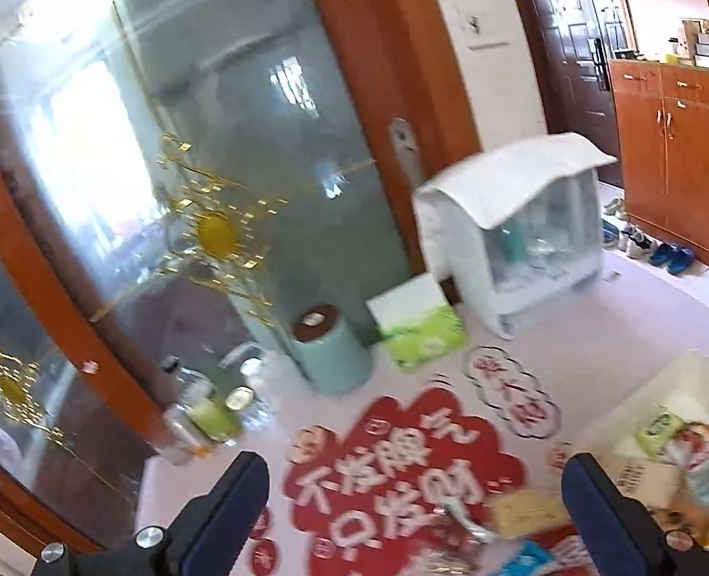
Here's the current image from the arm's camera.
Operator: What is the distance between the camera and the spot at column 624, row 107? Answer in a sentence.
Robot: The spot at column 624, row 107 sits 62.4 in from the camera.
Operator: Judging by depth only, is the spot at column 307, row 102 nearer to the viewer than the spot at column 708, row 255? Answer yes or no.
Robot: Yes
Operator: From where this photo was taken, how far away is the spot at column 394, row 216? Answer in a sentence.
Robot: The spot at column 394, row 216 lies at roughly 27.7 in from the camera.
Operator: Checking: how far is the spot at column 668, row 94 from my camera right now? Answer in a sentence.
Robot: In this image, the depth of the spot at column 668, row 94 is roughly 49.8 in.
